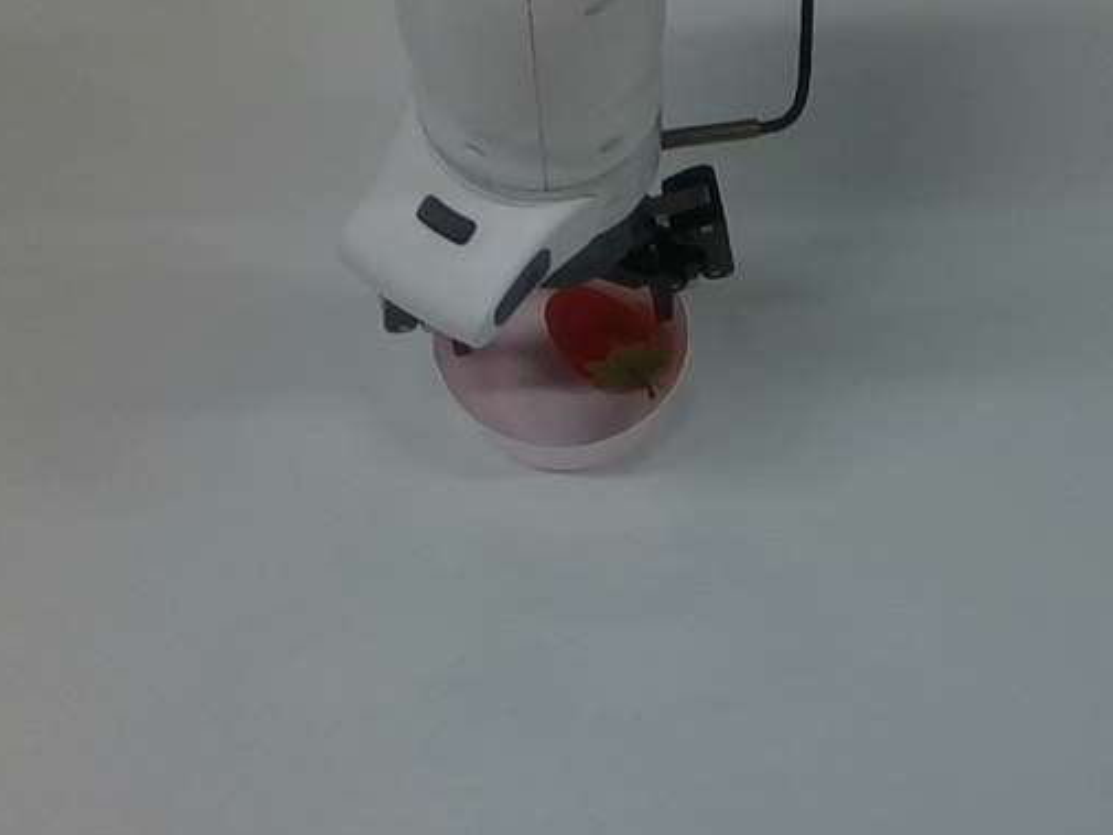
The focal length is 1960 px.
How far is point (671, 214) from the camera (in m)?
0.806
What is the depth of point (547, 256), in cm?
69.4
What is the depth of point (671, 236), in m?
0.854
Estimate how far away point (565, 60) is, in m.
0.595
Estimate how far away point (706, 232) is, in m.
0.807
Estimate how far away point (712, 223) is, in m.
0.804
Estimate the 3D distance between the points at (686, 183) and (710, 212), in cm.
1.7
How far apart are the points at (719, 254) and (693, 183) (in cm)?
4.1
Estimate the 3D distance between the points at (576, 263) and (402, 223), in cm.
8.6
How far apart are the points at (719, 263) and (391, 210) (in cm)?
19.1
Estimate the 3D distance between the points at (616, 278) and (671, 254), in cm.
3.9
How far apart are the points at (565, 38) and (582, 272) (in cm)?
18.5
